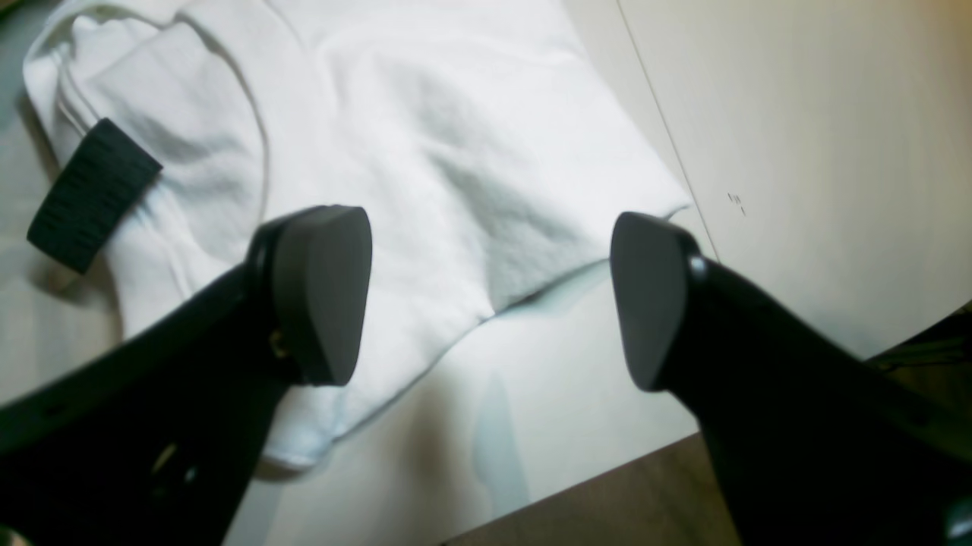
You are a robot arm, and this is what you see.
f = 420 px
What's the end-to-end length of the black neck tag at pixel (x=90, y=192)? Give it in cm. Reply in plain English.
around 4.5 cm

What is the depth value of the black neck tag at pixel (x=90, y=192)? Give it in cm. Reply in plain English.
I'd estimate 13.2 cm.

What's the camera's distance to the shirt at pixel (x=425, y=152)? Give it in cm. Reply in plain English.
Approximately 18.6 cm.

